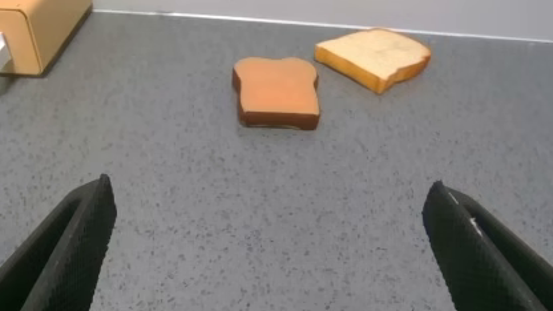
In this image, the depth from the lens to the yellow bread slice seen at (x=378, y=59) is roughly 53.0cm.
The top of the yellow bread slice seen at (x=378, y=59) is 2.0cm above the counter.
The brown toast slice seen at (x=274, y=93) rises 2.3cm from the counter.
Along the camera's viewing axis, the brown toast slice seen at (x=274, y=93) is 45.5cm out.
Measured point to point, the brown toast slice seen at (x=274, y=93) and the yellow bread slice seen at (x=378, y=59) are 16.7cm apart.
